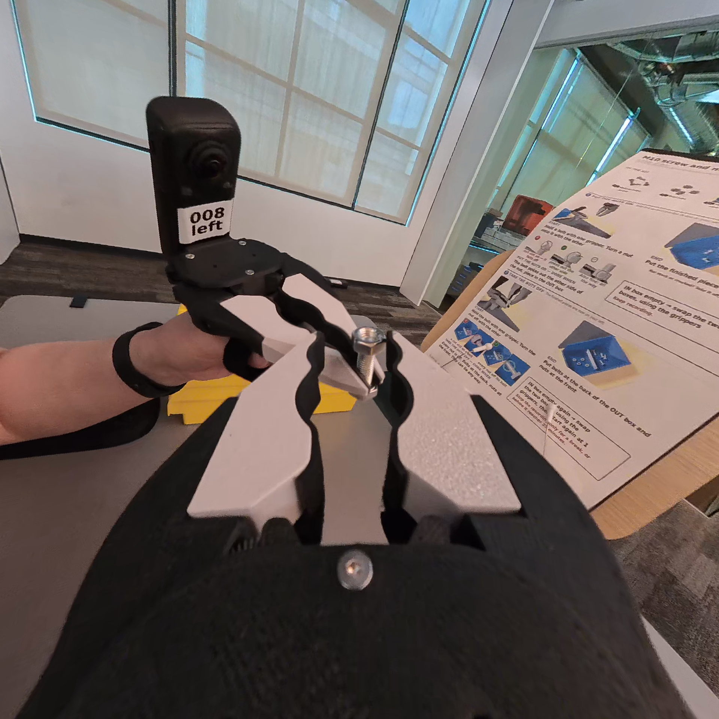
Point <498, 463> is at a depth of 7.2 cm.
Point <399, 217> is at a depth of 337.5 cm.
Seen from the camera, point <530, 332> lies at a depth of 39.9 cm.
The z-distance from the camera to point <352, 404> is 53.7 cm.
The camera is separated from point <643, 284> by 33.2 cm.
